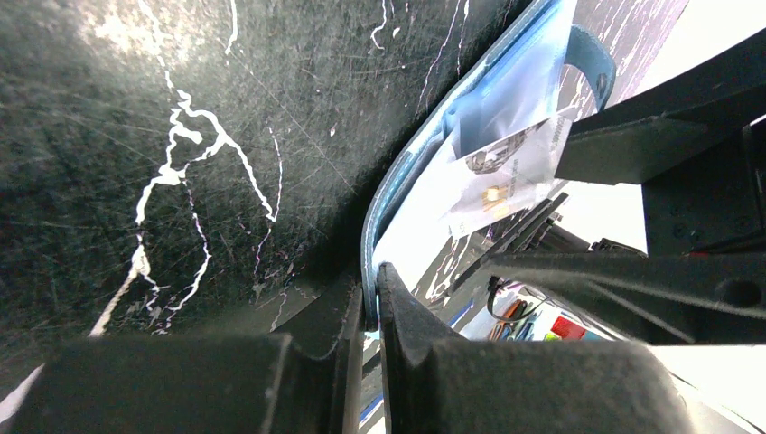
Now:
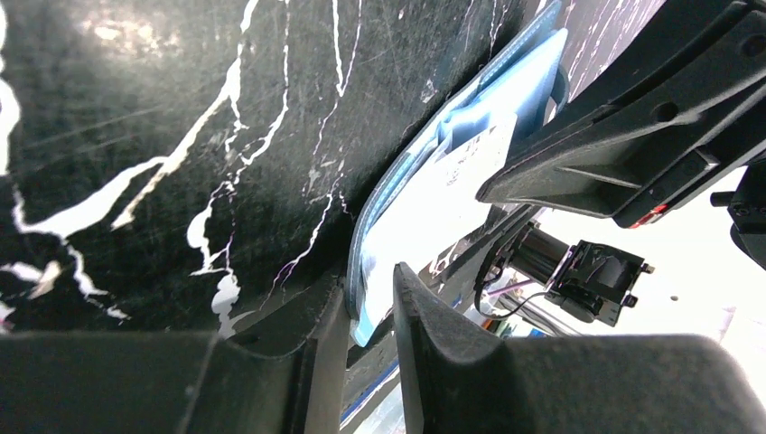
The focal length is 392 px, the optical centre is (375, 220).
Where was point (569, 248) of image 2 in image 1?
[590, 245]
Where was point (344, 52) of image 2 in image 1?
[268, 189]
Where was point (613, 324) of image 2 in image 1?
hidden
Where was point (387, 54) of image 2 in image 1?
[324, 168]
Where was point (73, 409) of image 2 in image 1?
on the gripper
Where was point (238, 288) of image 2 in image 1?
hidden
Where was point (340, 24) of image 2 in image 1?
[257, 171]
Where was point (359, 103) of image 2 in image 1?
[299, 217]
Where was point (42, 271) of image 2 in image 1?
out of view
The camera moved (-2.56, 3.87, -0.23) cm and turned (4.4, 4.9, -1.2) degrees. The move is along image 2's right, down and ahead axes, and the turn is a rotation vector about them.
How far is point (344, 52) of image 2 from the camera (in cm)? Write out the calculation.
In image 1: (268, 189)
Lens distortion: small
Without the rotation = (268, 189) rotated by (-4.4, -4.9, 1.2) degrees = (232, 216)
Parallax in y = 216 - 52 = 164 px
Pixels from centre = 216 - 220 = -4 px
Depth = (focal length * move down - pixels from centre * move ahead) / parallax = (392 * 3.87 - (-4) * (-0.23)) / 164 = (1517.04 - 0.92) / 164 = 1516.12 / 164 = 9.2 cm
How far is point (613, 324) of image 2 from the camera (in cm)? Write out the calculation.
In image 1: hidden, so can't triangulate
Depth ≈ 43.7 cm
